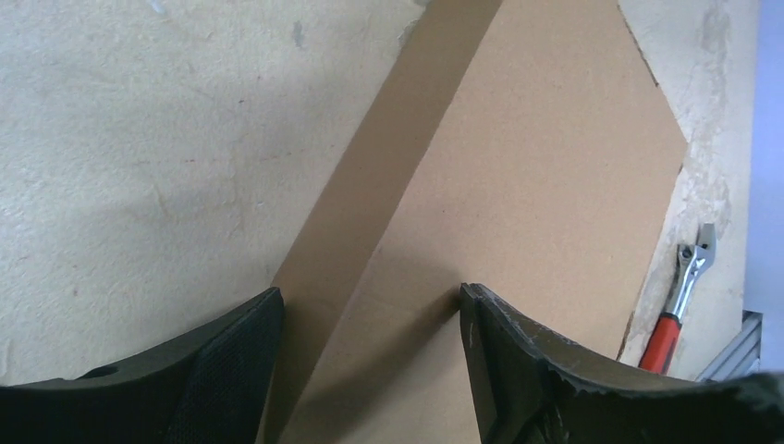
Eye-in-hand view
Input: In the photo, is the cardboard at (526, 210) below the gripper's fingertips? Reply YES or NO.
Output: NO.
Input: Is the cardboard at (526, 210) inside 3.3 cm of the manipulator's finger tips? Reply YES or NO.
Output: NO.
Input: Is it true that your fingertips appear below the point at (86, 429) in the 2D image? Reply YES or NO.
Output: NO.
